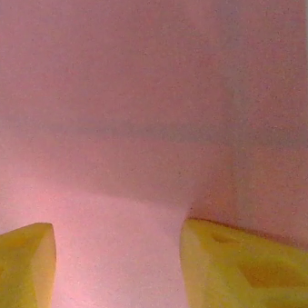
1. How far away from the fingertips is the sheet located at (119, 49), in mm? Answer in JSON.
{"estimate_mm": 49}
